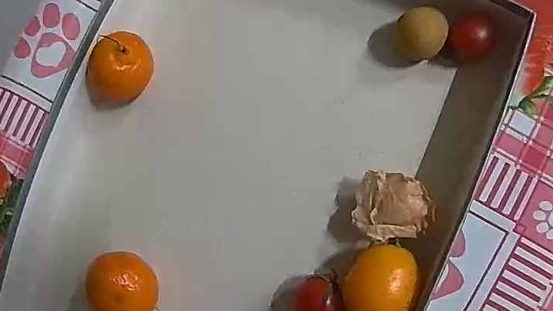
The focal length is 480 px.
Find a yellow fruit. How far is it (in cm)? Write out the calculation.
Pixel: (382, 278)
Endpoints: (349, 270), (413, 302)
Apparent size = sqrt((413 - 349)^2 + (302 - 270)^2) = 72 px
Actual size ≈ 3.0 cm
Depth = focal length * actual size / apparent size = 480 * 3.0 / 72 = 20.0 cm
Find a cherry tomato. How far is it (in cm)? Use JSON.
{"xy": [471, 35], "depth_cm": 21.1}
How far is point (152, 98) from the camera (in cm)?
24.1
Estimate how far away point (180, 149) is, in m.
0.236
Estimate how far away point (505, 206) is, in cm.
22.2
